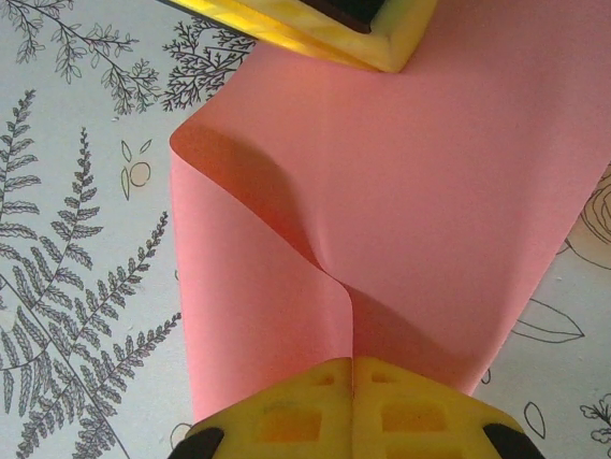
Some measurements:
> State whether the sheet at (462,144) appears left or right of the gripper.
right
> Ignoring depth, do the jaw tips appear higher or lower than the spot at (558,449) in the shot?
The jaw tips are higher in the shot.
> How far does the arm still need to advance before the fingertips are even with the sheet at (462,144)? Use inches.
1.1 in along the approach axis.
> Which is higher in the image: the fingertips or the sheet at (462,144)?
In the image, the sheet at (462,144) appears higher than the fingertips.
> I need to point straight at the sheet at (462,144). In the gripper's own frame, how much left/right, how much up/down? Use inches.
It's 1.0 in to the right and 1.8 in up.
